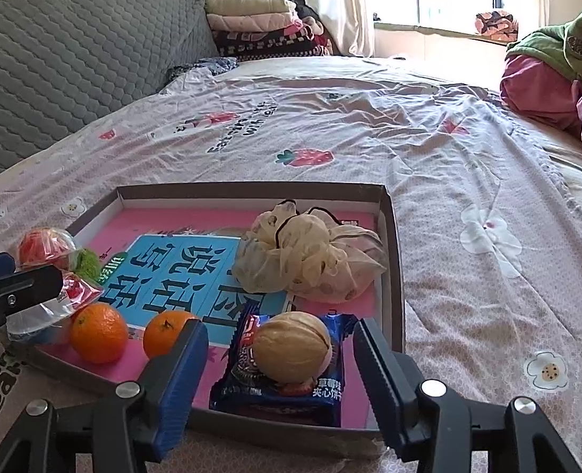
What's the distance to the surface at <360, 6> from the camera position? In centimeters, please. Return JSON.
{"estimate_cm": 204.1}
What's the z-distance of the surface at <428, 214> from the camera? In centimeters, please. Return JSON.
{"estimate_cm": 30.1}
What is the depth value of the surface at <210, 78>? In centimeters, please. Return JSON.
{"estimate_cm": 98.3}
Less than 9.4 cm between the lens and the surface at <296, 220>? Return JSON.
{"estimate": false}
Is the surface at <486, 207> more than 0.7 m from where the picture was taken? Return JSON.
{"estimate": false}
